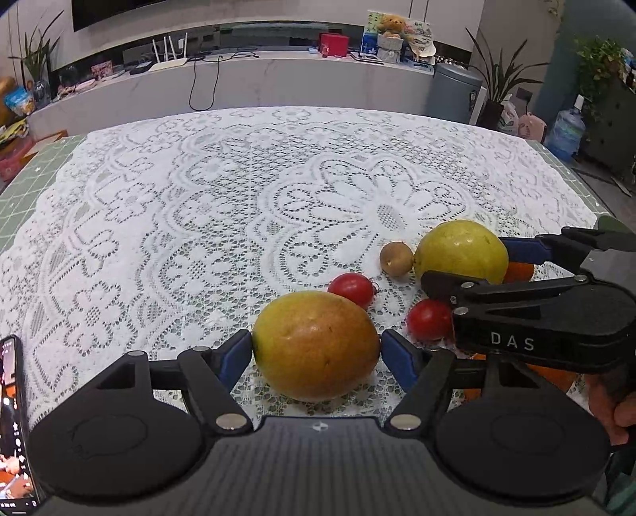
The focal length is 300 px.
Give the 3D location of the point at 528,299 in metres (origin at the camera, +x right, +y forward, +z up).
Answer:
(0.098, 0.113, -0.016)

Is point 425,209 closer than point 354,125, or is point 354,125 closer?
point 425,209

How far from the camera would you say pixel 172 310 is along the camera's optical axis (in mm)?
193

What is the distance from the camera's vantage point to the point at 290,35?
1290 mm

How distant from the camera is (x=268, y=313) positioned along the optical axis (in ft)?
0.45

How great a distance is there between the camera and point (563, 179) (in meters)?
0.43

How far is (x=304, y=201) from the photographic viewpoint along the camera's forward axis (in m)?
0.28

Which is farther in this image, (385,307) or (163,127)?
(163,127)

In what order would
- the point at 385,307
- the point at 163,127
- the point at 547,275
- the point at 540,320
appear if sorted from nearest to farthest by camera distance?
the point at 540,320 → the point at 385,307 → the point at 547,275 → the point at 163,127

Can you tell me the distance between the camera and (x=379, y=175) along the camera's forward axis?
322mm

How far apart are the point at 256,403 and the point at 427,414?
0.12m

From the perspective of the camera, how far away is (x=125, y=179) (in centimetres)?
29.3

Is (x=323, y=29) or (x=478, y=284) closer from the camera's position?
(x=478, y=284)

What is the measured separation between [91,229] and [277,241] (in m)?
0.20

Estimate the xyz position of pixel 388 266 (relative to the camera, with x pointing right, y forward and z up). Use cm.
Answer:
(5.2, 21.9, -0.2)

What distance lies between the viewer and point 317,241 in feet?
0.81

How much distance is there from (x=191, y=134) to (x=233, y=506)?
434 mm

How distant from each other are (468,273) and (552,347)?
9.7cm

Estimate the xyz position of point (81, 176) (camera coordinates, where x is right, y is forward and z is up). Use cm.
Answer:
(-32.6, 29.6, 12.1)

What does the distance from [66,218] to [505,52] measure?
2274mm

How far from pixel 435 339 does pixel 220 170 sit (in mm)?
273

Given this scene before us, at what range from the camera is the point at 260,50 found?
1.28 meters

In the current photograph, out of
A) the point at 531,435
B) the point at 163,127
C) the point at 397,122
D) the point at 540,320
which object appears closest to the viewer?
the point at 531,435
